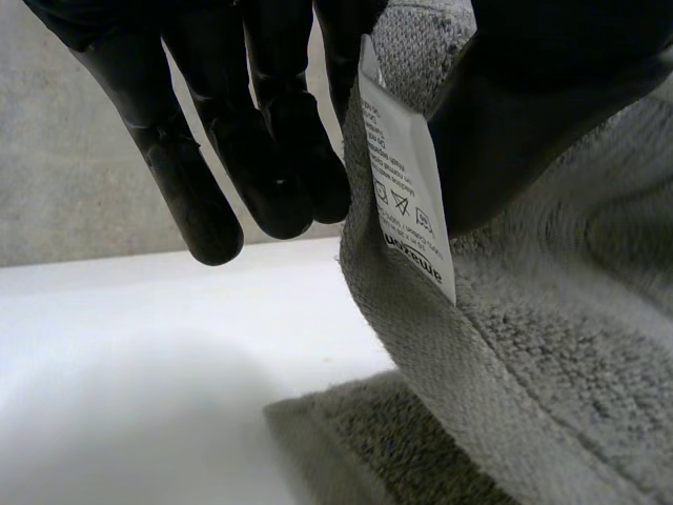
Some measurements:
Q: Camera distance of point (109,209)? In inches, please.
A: ~19.6 in
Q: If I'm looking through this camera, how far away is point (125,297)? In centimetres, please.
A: ~36.8 cm
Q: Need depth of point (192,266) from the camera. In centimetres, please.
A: ~47.0 cm
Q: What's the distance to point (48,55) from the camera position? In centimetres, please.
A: ~44.6 cm
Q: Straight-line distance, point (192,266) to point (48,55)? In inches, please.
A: ~10.9 in
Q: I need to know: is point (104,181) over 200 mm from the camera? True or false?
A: true
